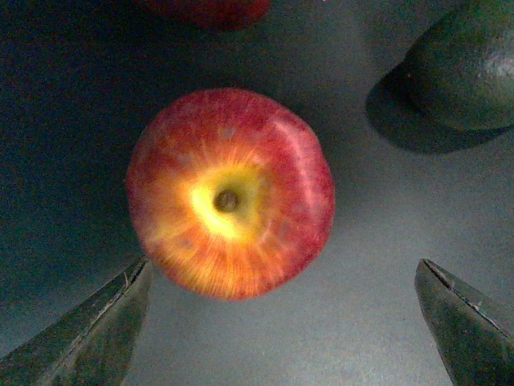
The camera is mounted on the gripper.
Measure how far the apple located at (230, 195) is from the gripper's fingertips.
approx 2.8 cm
